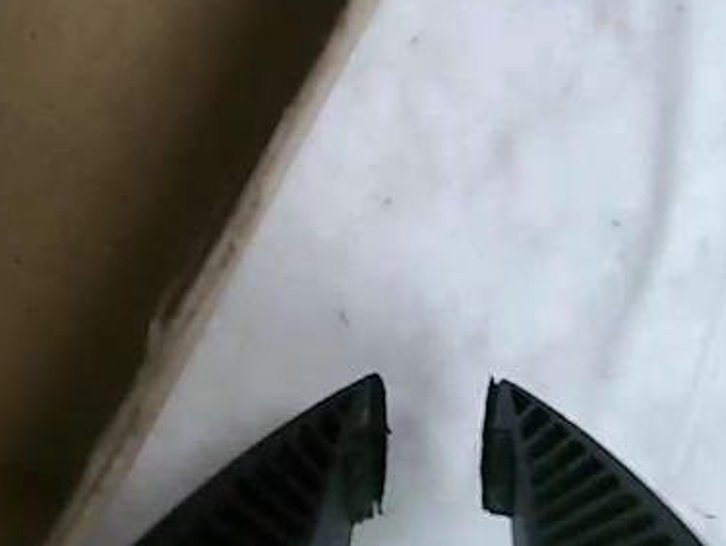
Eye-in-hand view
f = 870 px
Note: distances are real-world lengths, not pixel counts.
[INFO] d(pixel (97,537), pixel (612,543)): 3.6 inches
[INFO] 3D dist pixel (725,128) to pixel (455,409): 3.0 inches
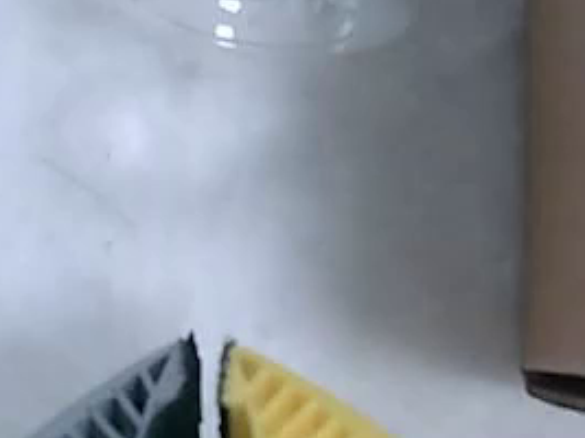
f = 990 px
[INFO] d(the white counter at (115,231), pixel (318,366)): 1.5 inches
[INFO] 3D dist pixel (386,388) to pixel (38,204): 2.4 inches
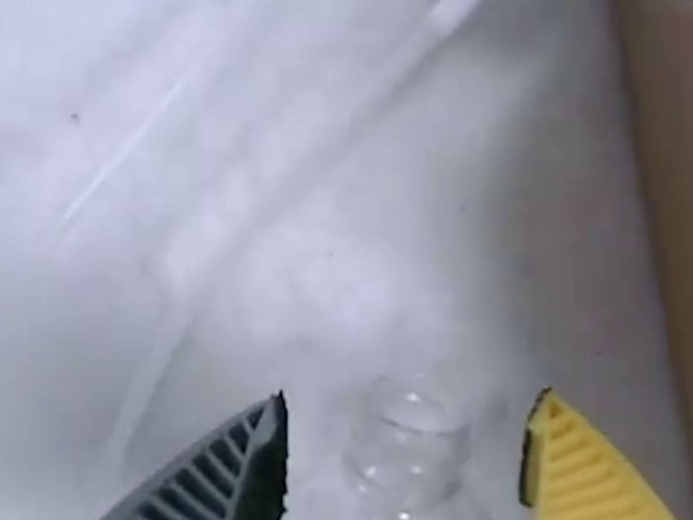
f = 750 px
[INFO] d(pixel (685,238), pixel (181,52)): 3.2 inches
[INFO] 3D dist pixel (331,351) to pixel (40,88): 2.6 inches
